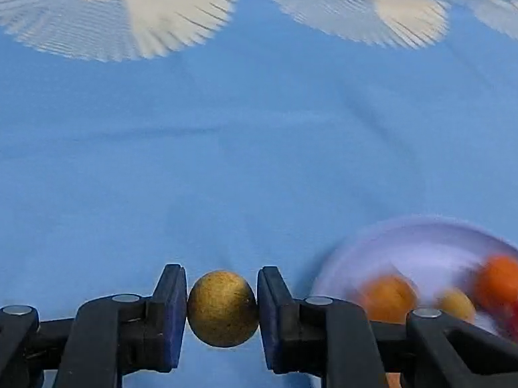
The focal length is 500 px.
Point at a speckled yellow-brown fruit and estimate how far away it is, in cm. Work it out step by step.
Position in the image: (223, 308)
Edges: (223, 270), (223, 348)
Size in the image = 348 - 270 = 78 px
Physical size: about 2.2 cm
Distance from the camera = focal length * physical size / size in the image = 500 * 2.2 / 78 = 14.1 cm
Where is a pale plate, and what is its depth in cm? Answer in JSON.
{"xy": [379, 245], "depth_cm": 31.2}
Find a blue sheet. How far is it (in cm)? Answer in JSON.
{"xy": [172, 164], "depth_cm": 37.0}
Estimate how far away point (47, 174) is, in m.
0.35
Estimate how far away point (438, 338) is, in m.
0.08
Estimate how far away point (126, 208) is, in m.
0.34
